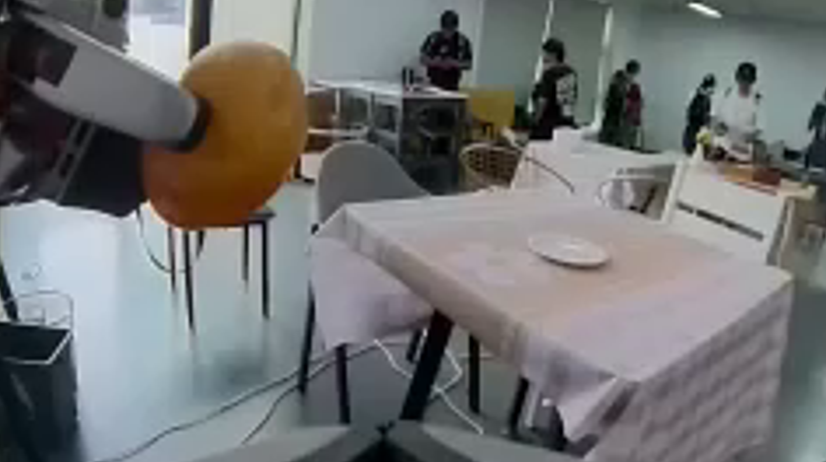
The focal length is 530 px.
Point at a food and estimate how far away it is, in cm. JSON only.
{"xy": [225, 134], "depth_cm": 21.3}
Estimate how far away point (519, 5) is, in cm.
622.6
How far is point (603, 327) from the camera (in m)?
0.700
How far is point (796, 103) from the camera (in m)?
5.600
